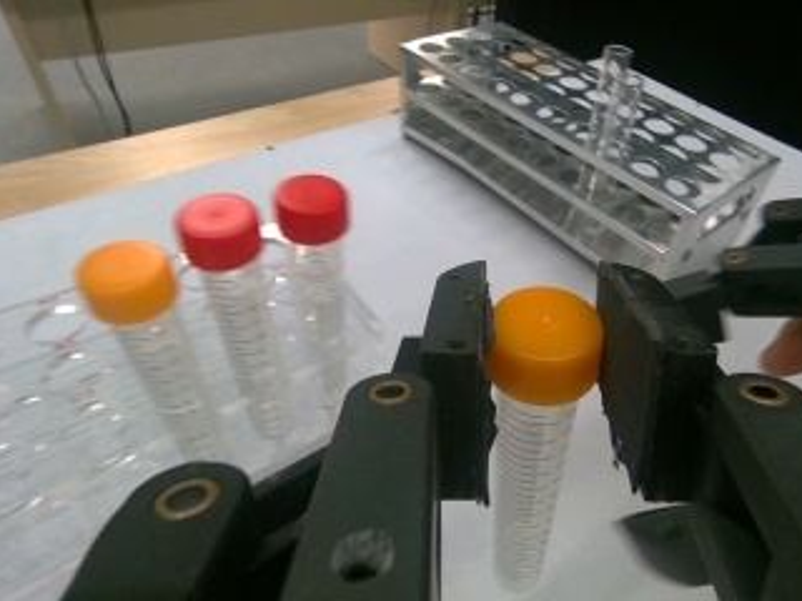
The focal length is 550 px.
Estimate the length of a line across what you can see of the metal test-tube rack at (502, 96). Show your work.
True span ≈ 25.4 cm
Edges: (405, 72), (734, 232)
Apparent span = √((734 − 405)² + (232 − 72)²) = 366 px
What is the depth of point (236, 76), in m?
1.990
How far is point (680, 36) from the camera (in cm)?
111.0
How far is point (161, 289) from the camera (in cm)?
13.4
